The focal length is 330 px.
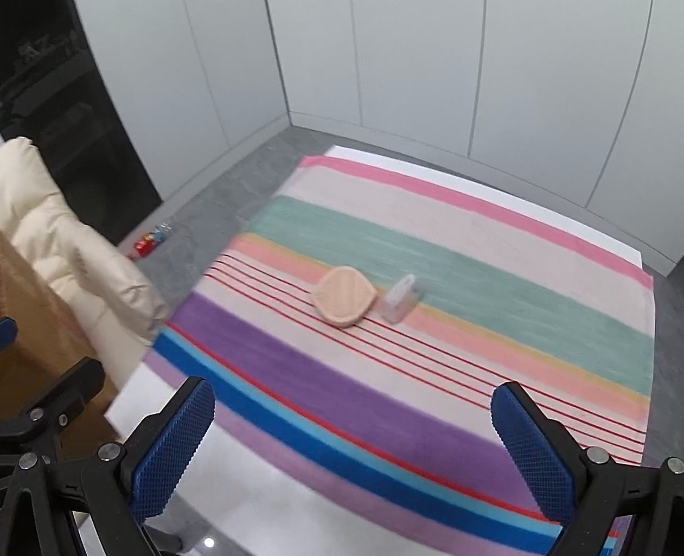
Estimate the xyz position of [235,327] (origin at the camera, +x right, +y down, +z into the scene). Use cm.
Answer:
(-11.9, 5.5, 35.8)

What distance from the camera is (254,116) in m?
1.341

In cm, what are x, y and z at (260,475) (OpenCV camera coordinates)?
(-7.6, 18.0, 26.1)

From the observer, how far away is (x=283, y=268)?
0.401m

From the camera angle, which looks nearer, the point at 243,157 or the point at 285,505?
the point at 285,505

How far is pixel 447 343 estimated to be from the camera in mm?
322

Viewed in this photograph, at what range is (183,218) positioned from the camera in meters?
1.211

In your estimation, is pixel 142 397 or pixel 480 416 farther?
pixel 142 397

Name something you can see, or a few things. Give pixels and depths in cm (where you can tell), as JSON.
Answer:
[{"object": "small clear bottle", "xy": [399, 299]}, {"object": "striped cloth", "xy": [457, 356], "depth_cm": 31.2}, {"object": "bench", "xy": [251, 492], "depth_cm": 25.2}]

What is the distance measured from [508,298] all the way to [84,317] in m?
0.642

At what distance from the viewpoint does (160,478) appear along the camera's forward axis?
2.61 inches

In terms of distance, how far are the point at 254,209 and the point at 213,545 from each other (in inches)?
42.29

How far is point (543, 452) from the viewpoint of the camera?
0.222ft

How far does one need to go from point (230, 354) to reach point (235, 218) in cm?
91.9

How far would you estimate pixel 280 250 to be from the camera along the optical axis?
41.9 centimetres

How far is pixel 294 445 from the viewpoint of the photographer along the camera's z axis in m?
0.277

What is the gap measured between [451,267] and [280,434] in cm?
26.1

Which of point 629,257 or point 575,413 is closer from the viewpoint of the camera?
point 575,413
